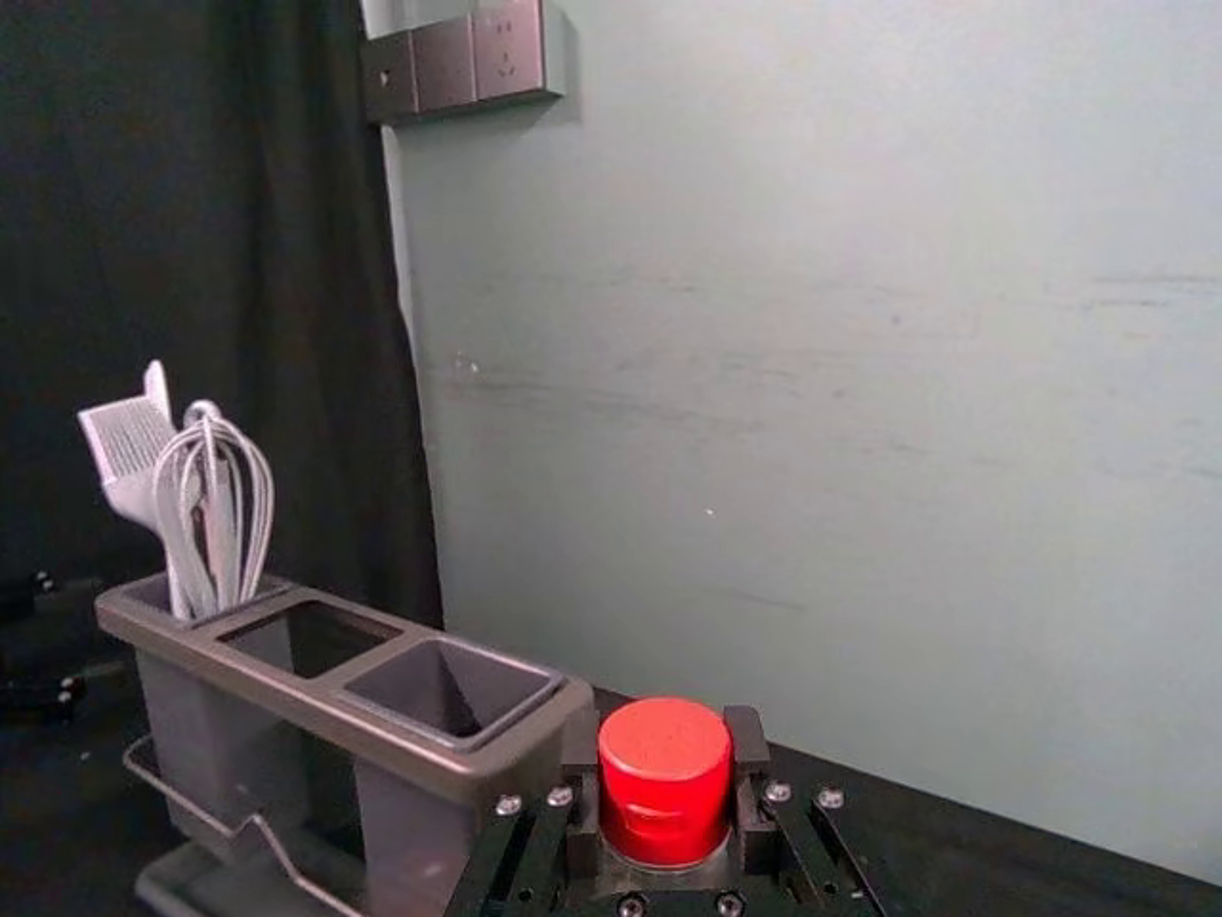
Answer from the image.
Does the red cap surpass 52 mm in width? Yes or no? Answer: No.
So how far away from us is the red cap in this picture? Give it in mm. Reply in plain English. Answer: 137 mm or so.
